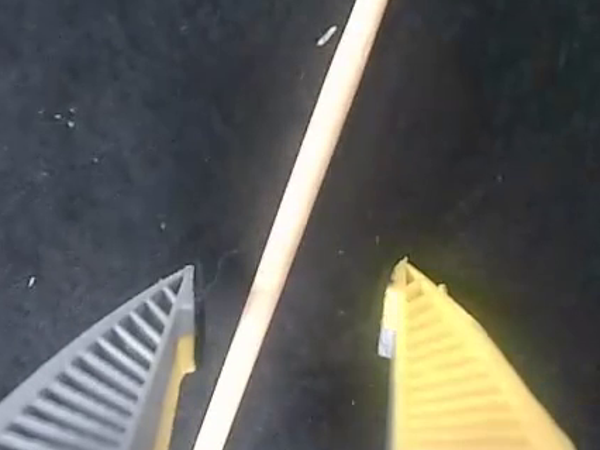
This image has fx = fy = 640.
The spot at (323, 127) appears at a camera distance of 11.9 cm.
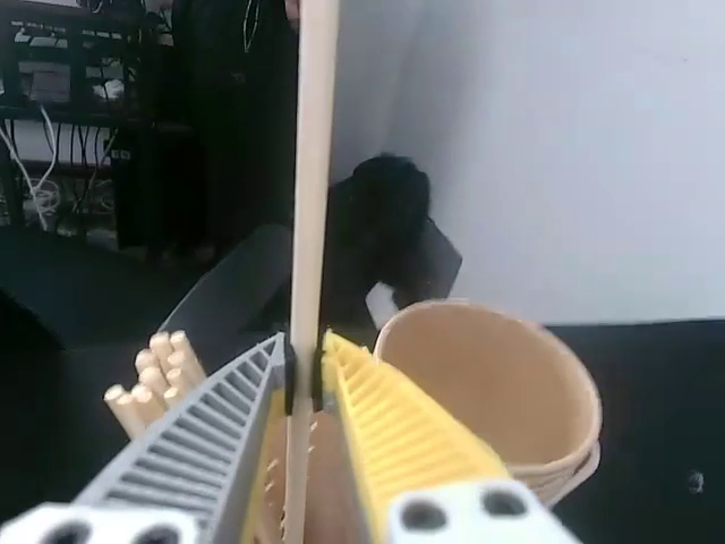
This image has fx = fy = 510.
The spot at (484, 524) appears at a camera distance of 7.1 cm.
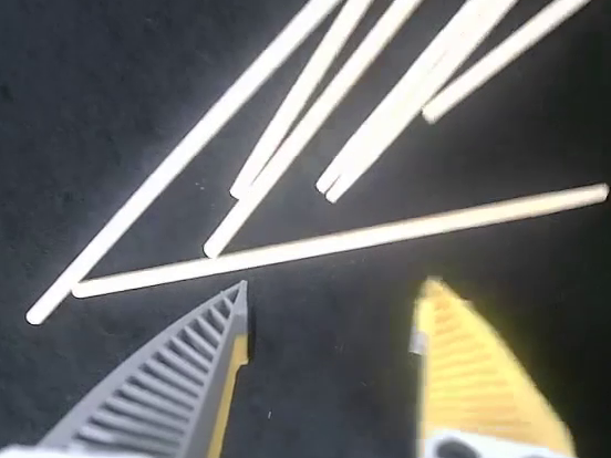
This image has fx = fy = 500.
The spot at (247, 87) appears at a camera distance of 17.8 cm.
